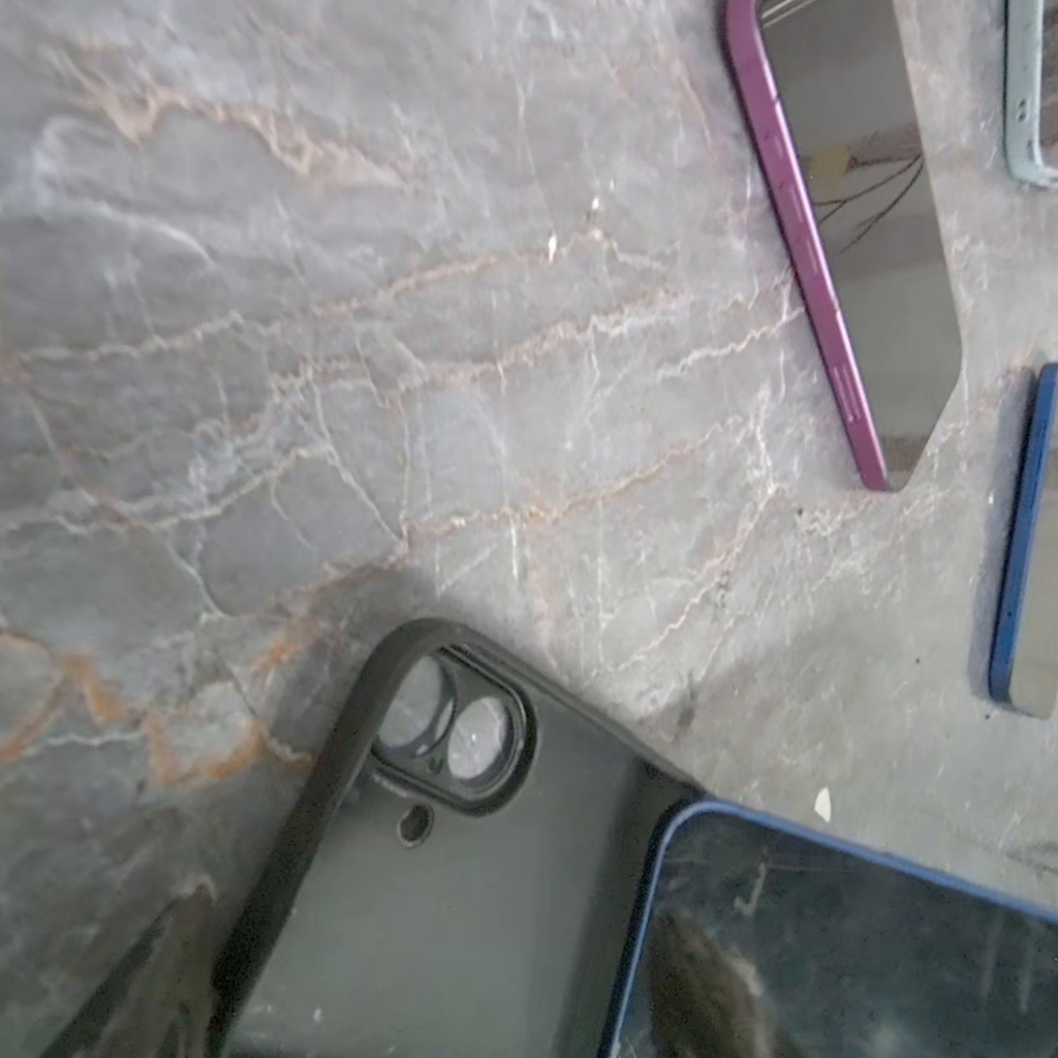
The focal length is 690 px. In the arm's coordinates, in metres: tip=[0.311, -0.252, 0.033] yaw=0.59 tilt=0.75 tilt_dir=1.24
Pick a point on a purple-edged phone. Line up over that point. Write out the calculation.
Purple-edged phone: at (811, 17)
Where the gripper would land: (342, 867)
Error right in the picture ≈ 0.124 m
Error up in the picture ≈ 0.166 m
Picture right, in the arm's axes = (cos(yaw), sin(yaw)) = (cos(0.59), sin(0.59)) = (0.831, 0.556)
Picture up, in the arm's axes = (-sin(yaw), cos(yaw)) = (-0.556, 0.831)
Move = error right × picture right + error up × picture up = 0.124 × (0.831, 0.556) + 0.166 × (-0.556, 0.831) = (0.011, 0.207) m
Goal = tip + move = (0.311, -0.252) + (0.011, 0.207) = (0.322, -0.045) m
Distance to move = √(0.011² + 0.207²) = 0.207 m
Already lined up (within 0.02 m)? 0.207 ≥ 0.02, so no
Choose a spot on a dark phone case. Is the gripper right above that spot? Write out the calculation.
Dark phone case: at (418, 972)
Where the gripper would land: (342, 867)
Error right in the picture ≈ 0.015 m
Error up in the picture ≈ -0.022 m
Picture right, in the arm's axes = (cos(yaw), sin(yaw)) = (cos(0.59), sin(0.59)) = (0.831, 0.556)
Picture up, in the arm's axes = (-sin(yaw), cos(yaw)) = (-0.556, 0.831)
Move = error right × picture right + error up × picture up = 0.015 × (0.831, 0.556) + (-0.022) × (-0.556, 0.831) = (0.025, -0.010) m
Goal = tip + move = (0.311, -0.252) + (0.025, -0.010) = (0.336, -0.262) m
Distance to move = √(0.025² + (-0.010)²) = 0.027 m
Lined up (within 0.02 m)? 0.027 ≥ 0.02, so no
